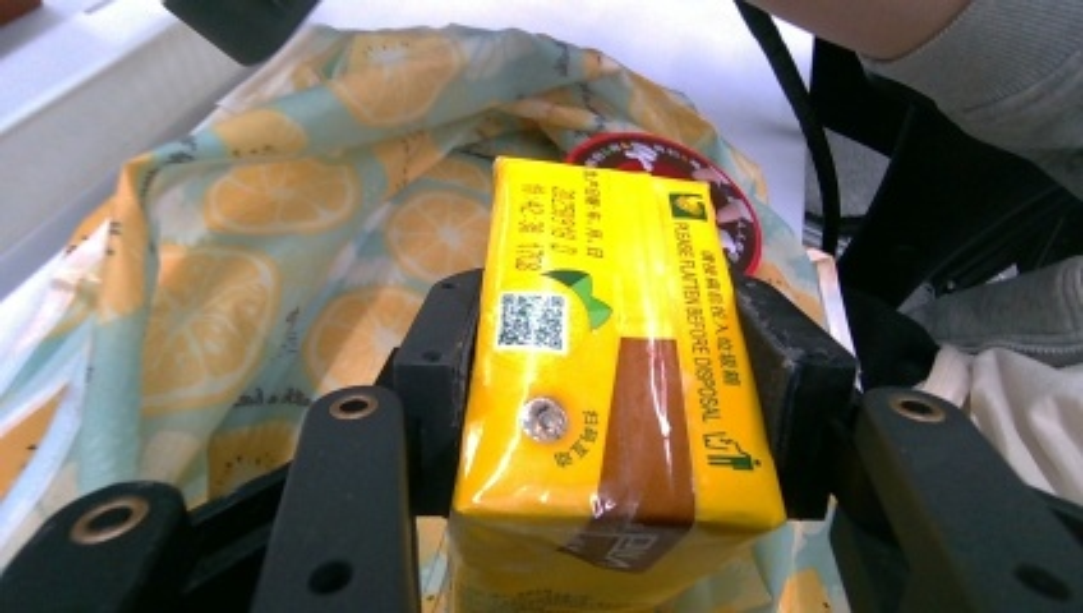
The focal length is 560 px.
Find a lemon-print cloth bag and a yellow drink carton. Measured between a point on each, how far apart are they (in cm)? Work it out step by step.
Lemon-print cloth bag: at (223, 302), depth ≈ 14.0 cm
Yellow drink carton: at (619, 484), depth ≈ 7.0 cm
Difference in the image plane ≈ 9.3 cm
Depth difference = 14.0 − 7.0 = 7.0 cm
Total distance = √(difference in the image plane² + depth difference²) = √(9.3² + 7.0²) = 11.6 cm
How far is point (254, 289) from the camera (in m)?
0.15
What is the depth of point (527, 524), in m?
0.07
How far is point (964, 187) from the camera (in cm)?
36.3
